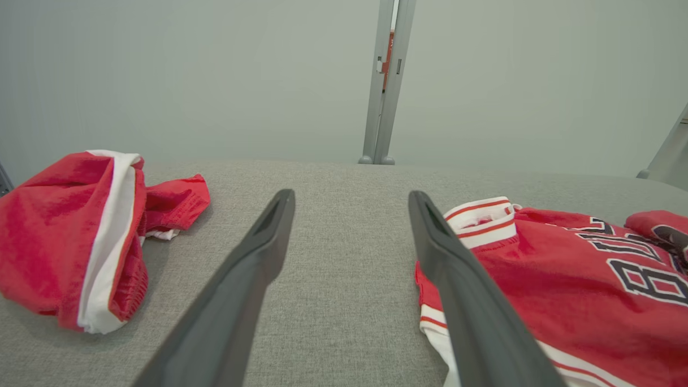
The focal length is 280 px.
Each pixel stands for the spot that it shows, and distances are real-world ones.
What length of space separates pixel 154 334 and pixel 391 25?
0.687 metres

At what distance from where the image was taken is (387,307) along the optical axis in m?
0.223

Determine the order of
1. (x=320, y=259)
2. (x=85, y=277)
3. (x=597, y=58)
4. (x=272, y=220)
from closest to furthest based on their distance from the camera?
(x=272, y=220) < (x=85, y=277) < (x=320, y=259) < (x=597, y=58)

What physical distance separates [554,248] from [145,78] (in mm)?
802

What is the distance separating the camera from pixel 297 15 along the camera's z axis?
0.582 meters

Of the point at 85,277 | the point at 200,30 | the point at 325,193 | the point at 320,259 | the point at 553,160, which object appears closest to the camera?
the point at 85,277

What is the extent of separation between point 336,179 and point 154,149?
1.913 ft

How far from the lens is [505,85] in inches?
27.81

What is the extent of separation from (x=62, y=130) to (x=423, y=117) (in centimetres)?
92.2

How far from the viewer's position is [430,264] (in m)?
0.082

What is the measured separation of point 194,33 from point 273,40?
0.171 metres

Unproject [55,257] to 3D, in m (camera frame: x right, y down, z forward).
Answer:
(-0.201, 0.045, 0.183)

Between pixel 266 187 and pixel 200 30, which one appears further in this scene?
pixel 200 30

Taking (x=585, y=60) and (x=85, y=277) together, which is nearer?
(x=85, y=277)

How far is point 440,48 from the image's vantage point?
25.42 inches

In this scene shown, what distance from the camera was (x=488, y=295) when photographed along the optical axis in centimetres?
6.5

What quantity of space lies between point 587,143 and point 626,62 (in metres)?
0.240

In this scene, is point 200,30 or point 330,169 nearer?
point 330,169

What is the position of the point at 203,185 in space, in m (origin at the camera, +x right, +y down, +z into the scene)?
(-0.164, -0.009, 0.318)

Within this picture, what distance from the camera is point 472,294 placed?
0.066m

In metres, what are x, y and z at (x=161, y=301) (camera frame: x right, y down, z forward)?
(-0.142, 0.084, 0.212)

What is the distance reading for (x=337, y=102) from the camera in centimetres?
69.2

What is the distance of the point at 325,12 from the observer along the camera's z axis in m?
0.585
